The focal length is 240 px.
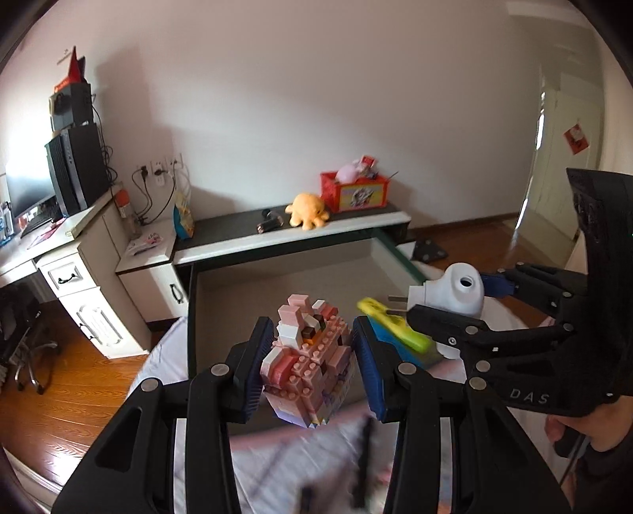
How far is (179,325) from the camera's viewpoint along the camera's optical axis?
11.44 inches

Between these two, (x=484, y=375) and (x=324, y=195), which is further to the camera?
(x=324, y=195)

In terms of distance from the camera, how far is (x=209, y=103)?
925 millimetres

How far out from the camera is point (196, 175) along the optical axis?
1.106 meters

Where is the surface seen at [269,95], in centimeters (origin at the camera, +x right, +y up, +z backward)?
(-20.3, 81.8, -100.1)

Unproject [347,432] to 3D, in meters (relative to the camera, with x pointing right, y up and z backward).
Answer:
(0.035, -0.164, -0.188)

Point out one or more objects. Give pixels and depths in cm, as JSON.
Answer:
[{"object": "yellow block", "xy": [390, 320], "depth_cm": 27.6}, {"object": "pink brick toy", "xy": [306, 351], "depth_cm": 8.9}]

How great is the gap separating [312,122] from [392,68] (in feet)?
2.097

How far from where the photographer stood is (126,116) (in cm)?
78.2

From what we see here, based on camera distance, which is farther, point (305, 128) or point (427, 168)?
point (427, 168)

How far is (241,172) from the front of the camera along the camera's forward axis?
1.183 m

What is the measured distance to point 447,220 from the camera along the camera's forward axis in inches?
74.27

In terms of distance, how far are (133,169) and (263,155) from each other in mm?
707

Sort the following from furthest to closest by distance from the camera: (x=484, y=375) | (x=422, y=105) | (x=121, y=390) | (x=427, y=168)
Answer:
1. (x=427, y=168)
2. (x=422, y=105)
3. (x=121, y=390)
4. (x=484, y=375)

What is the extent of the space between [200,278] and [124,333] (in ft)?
3.098

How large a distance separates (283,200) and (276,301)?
3.618ft

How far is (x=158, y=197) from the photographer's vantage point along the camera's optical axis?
1.063 meters

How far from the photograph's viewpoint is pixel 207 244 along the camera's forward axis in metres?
1.029
